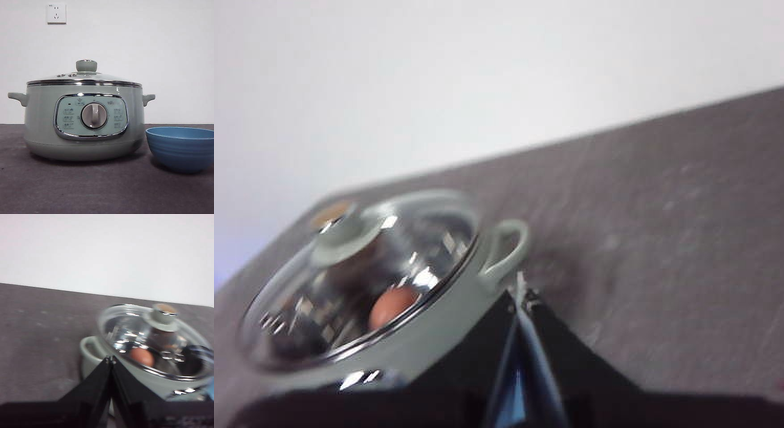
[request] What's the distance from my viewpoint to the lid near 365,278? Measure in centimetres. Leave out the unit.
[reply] 51.0
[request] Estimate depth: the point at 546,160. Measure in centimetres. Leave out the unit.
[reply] 79.5
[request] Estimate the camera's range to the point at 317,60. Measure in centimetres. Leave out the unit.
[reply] 92.2
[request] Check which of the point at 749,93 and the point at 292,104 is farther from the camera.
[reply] point at 292,104
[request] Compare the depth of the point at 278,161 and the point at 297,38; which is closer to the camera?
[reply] point at 297,38
